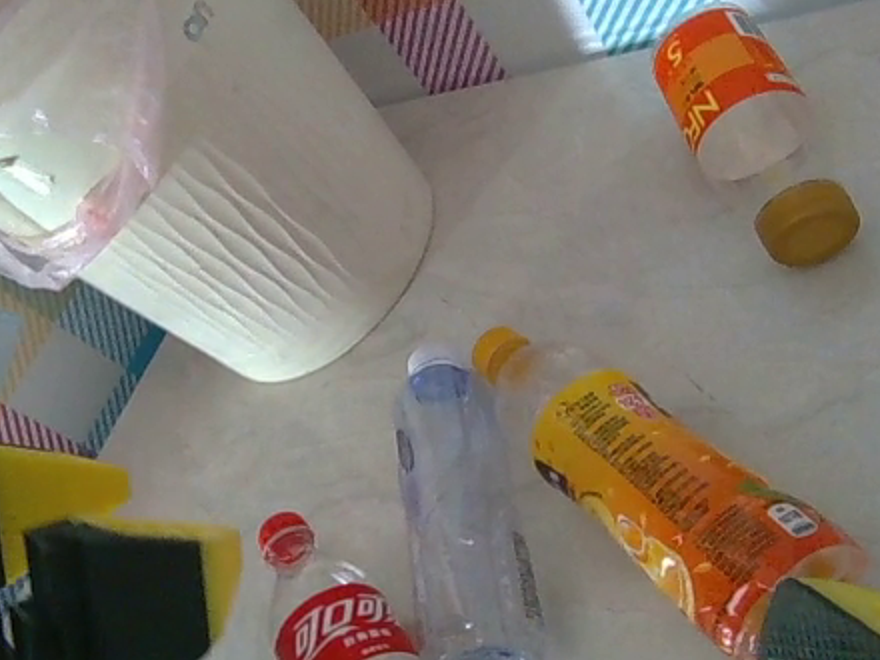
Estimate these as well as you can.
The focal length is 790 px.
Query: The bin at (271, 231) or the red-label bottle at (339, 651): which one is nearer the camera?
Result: The red-label bottle, by the look of it.
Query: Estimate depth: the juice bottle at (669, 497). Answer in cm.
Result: The camera is 29.7 centimetres from the juice bottle at (669, 497).
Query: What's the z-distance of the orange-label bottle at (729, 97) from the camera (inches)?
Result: 15.4 inches from the camera.
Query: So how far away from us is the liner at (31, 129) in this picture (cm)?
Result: The depth is 39.4 centimetres.
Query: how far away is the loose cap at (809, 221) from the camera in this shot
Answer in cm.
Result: That's 35.1 centimetres.
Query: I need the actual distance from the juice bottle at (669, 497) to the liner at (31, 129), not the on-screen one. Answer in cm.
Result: Estimated: 34.1 centimetres.
